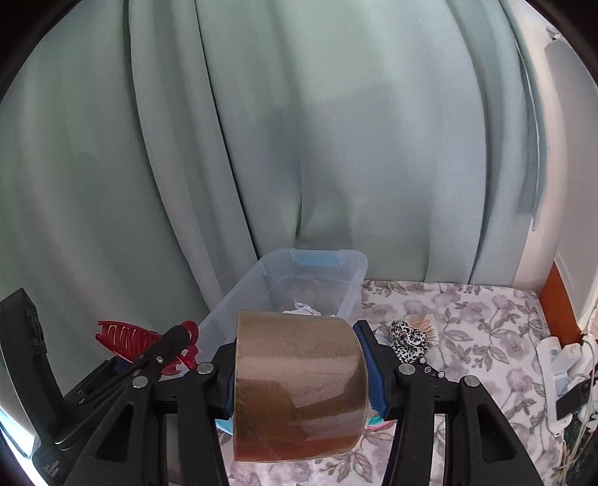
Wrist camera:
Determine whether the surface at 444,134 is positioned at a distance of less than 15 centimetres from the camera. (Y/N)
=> N.
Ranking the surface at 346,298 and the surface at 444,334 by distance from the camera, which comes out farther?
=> I'd go with the surface at 444,334.
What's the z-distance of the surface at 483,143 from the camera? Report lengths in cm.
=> Somewhere near 23.7 centimetres.
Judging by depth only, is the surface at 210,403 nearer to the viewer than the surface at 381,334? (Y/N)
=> Y.
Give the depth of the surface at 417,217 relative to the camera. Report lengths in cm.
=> 38.8 centimetres or so.
